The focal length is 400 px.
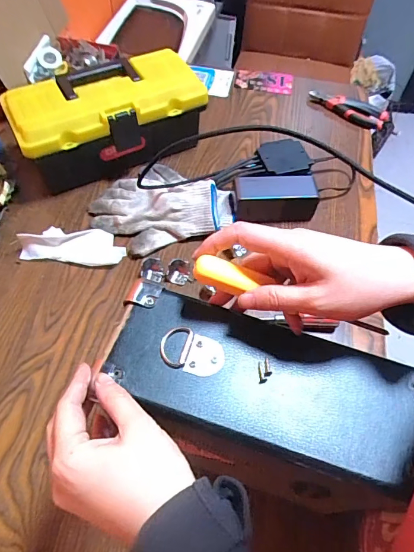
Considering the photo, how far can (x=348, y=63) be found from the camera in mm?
1475

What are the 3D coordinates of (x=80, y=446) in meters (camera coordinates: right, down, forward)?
(-0.070, 0.094, 0.223)

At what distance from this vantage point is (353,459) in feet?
0.86

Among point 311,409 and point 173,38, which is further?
point 173,38

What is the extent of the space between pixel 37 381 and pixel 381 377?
385 mm

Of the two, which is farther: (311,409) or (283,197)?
(283,197)

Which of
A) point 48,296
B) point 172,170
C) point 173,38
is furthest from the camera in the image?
point 173,38

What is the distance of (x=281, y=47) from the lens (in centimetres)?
140.1

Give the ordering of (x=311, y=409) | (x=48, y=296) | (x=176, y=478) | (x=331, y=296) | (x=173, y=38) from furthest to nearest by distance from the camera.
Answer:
(x=173, y=38) > (x=48, y=296) > (x=311, y=409) > (x=331, y=296) > (x=176, y=478)

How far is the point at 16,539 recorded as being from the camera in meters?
0.39

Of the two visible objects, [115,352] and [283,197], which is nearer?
[115,352]

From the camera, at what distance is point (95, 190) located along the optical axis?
25.24 inches

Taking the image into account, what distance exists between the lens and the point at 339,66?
1.45 m

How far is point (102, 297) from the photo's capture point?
0.55 m

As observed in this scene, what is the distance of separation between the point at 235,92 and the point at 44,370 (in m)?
0.64

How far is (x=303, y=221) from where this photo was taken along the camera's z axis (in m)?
0.64

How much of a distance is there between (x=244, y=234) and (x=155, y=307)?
0.09 m

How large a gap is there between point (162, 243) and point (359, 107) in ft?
1.60

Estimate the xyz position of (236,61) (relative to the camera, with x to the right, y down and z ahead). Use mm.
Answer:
(104, -746, 1396)

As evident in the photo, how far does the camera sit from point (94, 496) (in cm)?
21.0

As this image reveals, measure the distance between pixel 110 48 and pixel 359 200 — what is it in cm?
55.3

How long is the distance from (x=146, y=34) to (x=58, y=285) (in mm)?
967

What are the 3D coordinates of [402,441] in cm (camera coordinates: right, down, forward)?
(13.1, 11.1, 27.0)
